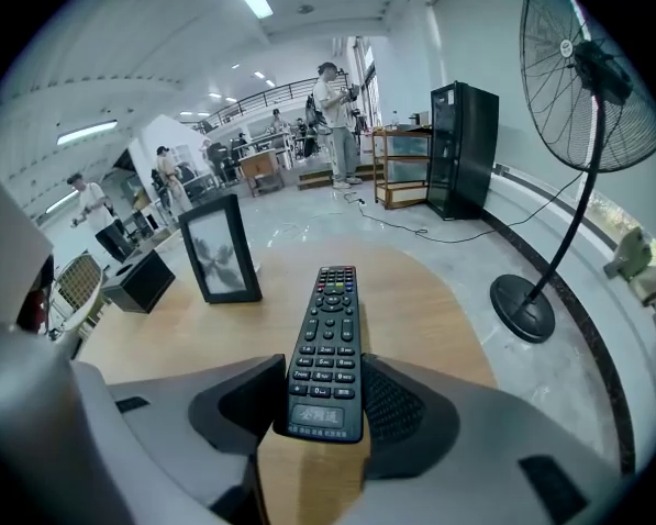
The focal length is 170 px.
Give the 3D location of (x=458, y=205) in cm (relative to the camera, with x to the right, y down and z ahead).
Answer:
(110.1, -48.9, 115.4)

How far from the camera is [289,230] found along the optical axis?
4.928 ft

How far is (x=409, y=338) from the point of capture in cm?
16.2

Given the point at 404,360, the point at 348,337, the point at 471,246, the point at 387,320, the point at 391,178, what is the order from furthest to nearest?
1. the point at 391,178
2. the point at 471,246
3. the point at 387,320
4. the point at 404,360
5. the point at 348,337

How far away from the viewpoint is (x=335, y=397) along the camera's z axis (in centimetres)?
7.6

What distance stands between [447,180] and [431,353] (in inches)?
58.54

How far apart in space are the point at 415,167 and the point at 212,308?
7.824ft

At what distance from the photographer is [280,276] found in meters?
0.277

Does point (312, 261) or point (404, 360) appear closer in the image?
point (404, 360)

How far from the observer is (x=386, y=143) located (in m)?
1.187

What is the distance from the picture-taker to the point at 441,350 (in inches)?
5.62

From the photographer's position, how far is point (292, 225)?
1.558 meters

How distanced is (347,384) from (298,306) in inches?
5.81

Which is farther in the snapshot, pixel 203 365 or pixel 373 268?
pixel 373 268

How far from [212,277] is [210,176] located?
3.990 metres

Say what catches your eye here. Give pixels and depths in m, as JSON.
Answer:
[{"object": "remote", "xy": [330, 328], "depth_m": 0.113}]

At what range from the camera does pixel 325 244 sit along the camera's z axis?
0.333 m

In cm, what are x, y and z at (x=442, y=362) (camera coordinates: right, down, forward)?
(11.8, 10.2, 13.3)
